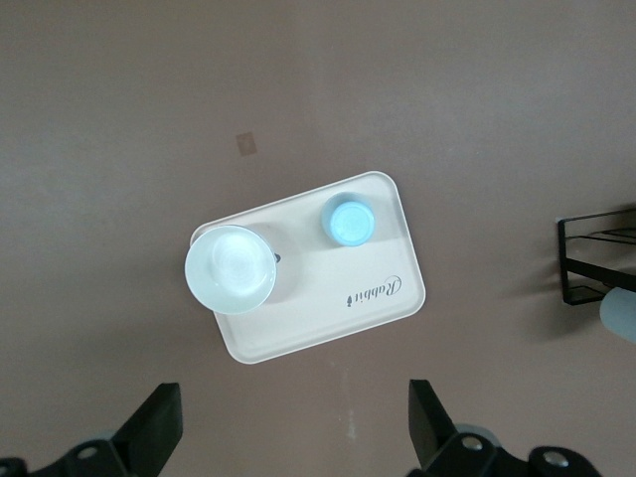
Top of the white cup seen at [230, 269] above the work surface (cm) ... 5
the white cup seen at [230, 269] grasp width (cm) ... 12
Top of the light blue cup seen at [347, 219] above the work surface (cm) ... 8
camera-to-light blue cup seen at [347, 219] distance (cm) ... 47
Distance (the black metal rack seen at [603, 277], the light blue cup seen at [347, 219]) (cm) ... 34
